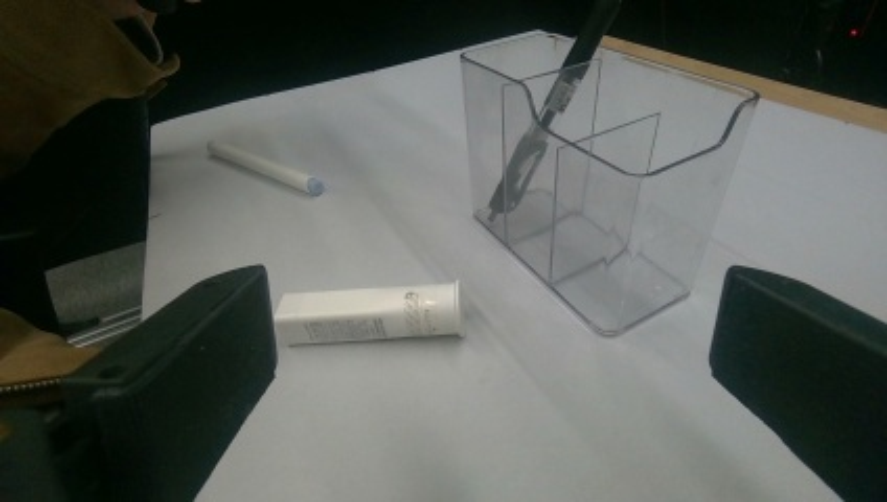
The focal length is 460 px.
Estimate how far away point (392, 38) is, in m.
0.62
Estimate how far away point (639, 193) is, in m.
0.16
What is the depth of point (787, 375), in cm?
7.2
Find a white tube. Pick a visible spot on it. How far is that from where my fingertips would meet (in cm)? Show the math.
Where the fingertips would meet: pixel (479, 277), depth ≈ 11.2 cm
White tube: pixel (390, 312), depth ≈ 20.8 cm
Forward = object depth - fingertip depth = 20.8 - 11.2 = 9.6 cm
Right of the fingertips ≈ -3.3 cm
Down from the fingertips ≈ 2.2 cm
Straight-line distance = sqrt(forward^2 + right^2 + down^2) = sqrt(9.6^2 + (-3.3)^2 + 2.2^2) = 10.4 cm
